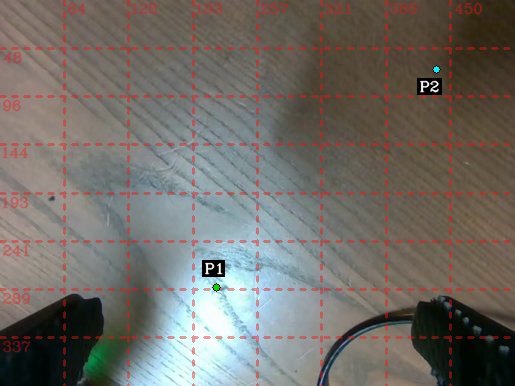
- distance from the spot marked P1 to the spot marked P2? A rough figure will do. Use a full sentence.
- The spot marked P1 and the spot marked P2 are 172 mm apart.
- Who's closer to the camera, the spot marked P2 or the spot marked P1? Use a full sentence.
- Between the spot marked P2 and the spot marked P1, the one that comes first in depth is the spot marked P2.
